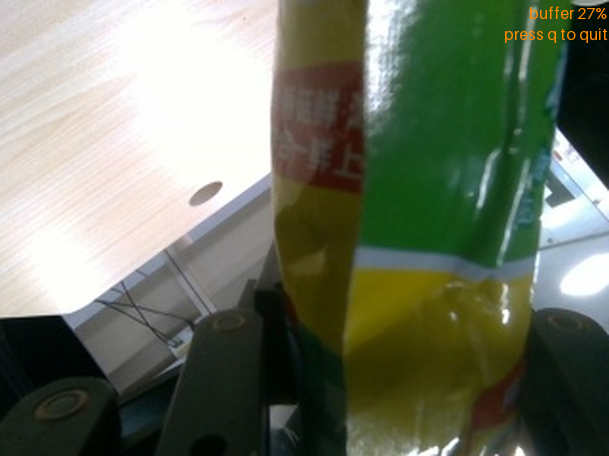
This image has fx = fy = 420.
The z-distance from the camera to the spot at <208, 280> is 248.0 centimeters.
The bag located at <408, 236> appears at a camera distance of 5.7 centimeters.
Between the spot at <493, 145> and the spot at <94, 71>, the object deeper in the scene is the spot at <94, 71>.
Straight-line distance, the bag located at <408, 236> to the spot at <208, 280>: 250.9 centimeters.
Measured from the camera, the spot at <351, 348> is 6.1 centimeters away.
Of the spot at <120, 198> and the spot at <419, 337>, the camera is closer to the spot at <419, 337>.
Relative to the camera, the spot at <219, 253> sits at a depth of 248.2 centimeters.
